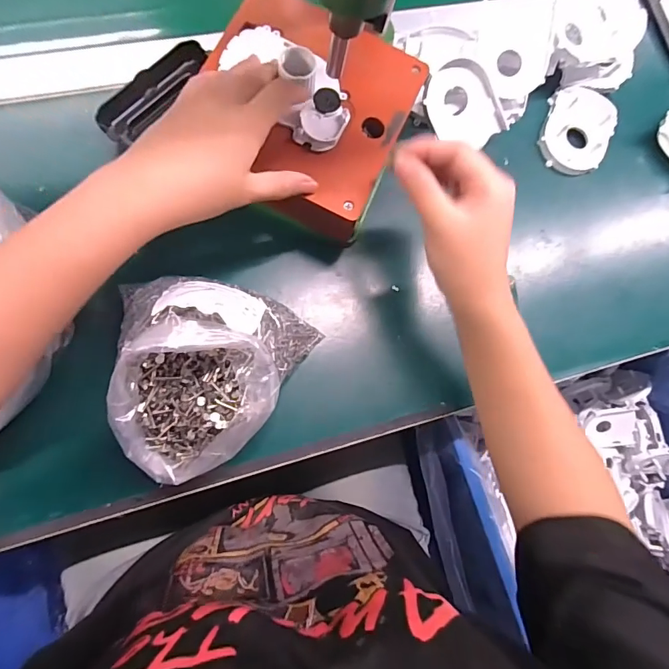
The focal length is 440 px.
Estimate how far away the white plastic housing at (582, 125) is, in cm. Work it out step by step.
Edges: (587, 88), (564, 174)
Actual span ≈ 8.8 cm
Apparent span = √((587 - 564)² + (174 - 88)²) = 89 px
Depth = focal length × actual span / apparent span = 440 × 8.8 / 89 = 43.5 cm
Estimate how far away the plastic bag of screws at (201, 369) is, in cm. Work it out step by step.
Edges: (118, 340), (321, 340)
Actual span ≈ 14.0 cm
Apparent span = 321 - 118 = 203 px
Depth = focal length × actual span / apparent span = 440 × 14.0 / 203 = 30.3 cm
